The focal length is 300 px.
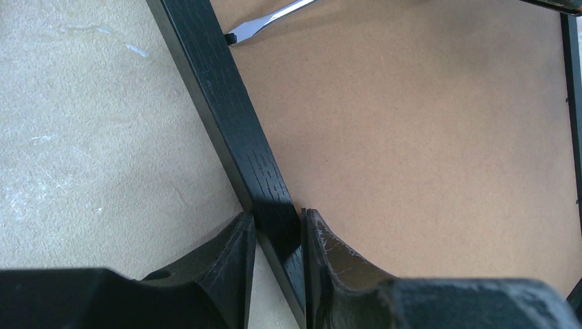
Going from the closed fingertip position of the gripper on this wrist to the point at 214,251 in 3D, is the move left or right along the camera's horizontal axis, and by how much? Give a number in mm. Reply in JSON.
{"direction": "left", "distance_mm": 17}

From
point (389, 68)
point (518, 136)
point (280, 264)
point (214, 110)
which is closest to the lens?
point (214, 110)

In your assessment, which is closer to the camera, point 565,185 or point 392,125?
point 392,125

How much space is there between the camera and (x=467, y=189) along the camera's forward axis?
0.222 m

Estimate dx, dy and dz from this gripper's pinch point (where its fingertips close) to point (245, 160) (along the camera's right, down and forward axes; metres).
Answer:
(-0.014, -0.028, -0.018)

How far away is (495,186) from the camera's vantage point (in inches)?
9.45

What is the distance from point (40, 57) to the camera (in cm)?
11.4

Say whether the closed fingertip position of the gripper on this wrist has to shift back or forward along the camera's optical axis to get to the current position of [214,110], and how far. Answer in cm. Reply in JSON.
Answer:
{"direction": "back", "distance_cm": 2.7}

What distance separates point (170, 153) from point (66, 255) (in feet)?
0.195

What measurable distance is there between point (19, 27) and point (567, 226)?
0.455 m

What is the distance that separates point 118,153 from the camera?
0.422ft

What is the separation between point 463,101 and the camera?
0.212 m

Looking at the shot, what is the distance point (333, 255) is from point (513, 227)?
25.2 centimetres

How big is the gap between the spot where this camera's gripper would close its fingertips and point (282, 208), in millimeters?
9

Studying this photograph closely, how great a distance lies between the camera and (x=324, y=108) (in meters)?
0.160

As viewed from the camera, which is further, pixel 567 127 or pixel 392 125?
pixel 567 127

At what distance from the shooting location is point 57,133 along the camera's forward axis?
118 mm

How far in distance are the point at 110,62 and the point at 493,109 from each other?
0.257 m

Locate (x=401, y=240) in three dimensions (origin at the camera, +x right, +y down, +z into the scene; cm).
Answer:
(7.0, 4.9, 19.5)

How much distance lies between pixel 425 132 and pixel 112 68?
0.595 ft

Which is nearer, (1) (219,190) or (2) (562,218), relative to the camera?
(1) (219,190)

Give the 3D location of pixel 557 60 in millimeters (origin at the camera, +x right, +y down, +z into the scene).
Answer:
(239, -98, 266)

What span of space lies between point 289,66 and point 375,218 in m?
0.103

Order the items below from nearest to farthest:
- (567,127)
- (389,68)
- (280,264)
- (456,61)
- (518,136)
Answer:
(280,264)
(389,68)
(456,61)
(518,136)
(567,127)

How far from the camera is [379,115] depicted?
0.586ft

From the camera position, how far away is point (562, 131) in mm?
283

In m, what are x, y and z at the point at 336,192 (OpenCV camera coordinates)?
(0.023, 0.015, 0.168)
